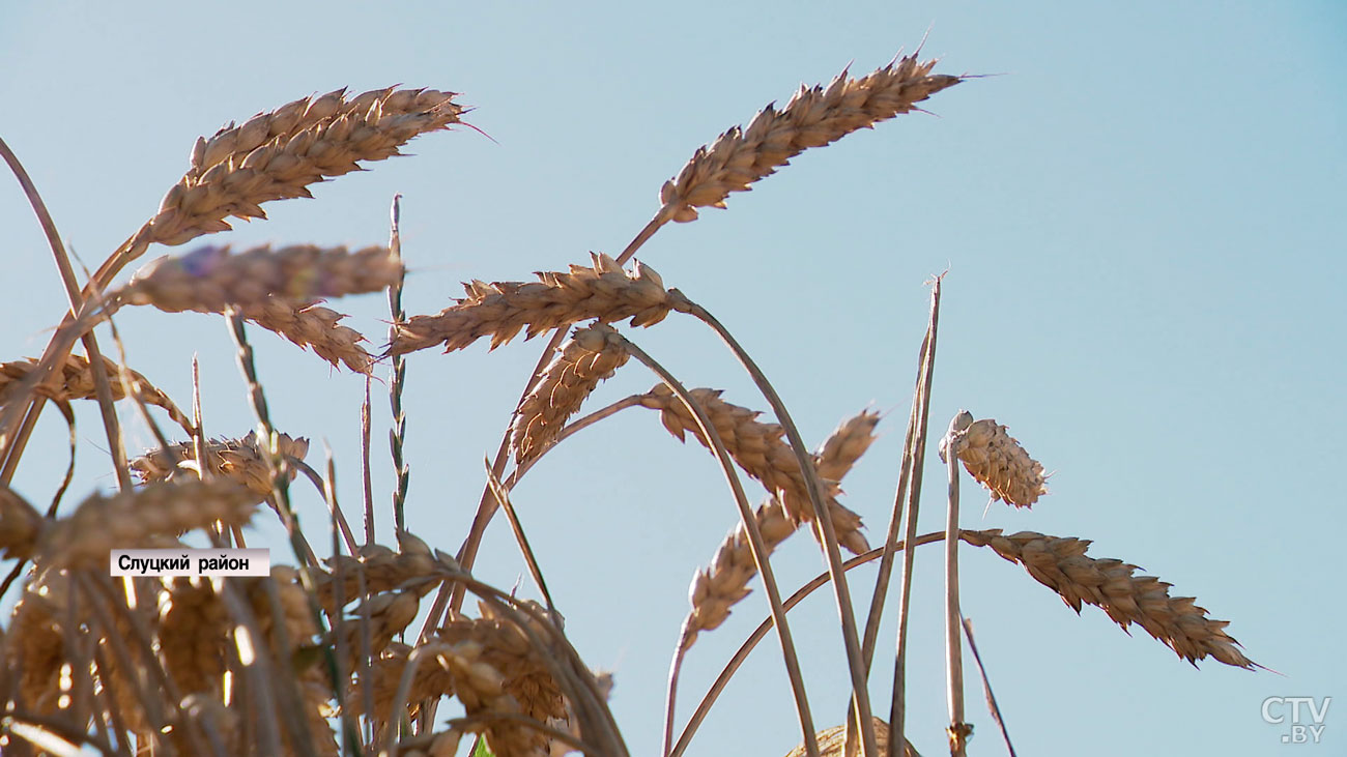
**Would you say the wheat husk @ (291,161) sits under 10 inches away from the camera?**
nope

**I want to know how far the wheat stem @ (825,532) is from the camera. (Unit: inches) Number only.**
17.2

**Distance of the wheat stalk @ (798,130) from camera < 50 inches?**
yep

